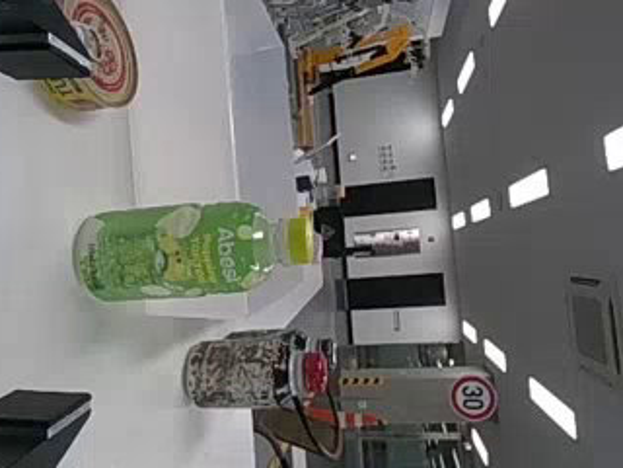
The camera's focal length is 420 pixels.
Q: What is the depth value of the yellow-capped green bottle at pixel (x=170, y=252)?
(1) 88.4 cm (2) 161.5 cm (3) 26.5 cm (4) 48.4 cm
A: 3
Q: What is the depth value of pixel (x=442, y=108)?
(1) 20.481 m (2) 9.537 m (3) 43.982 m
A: 2
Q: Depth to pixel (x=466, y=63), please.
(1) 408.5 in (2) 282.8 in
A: 2
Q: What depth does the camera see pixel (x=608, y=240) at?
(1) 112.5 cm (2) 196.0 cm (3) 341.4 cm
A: 3
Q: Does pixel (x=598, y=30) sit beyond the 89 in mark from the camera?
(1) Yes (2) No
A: 1
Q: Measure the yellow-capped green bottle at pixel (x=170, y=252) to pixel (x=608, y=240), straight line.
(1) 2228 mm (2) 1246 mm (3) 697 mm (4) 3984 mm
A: 4
